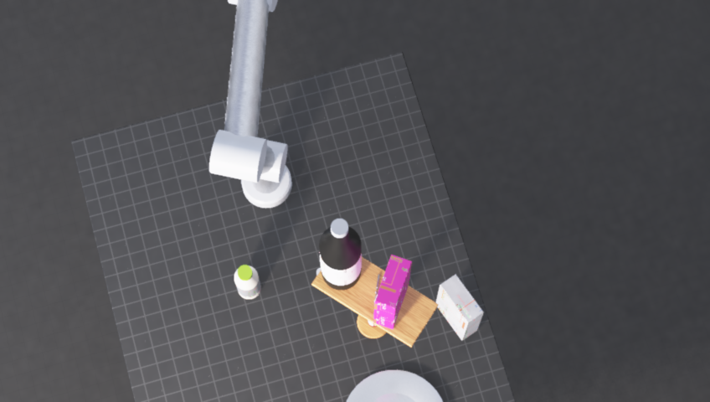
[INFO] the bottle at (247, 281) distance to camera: 2.92 m
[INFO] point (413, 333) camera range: 2.75 m
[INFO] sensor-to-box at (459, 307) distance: 2.85 m
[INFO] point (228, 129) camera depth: 2.61 m
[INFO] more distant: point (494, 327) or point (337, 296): point (494, 327)
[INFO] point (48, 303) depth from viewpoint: 3.79 m
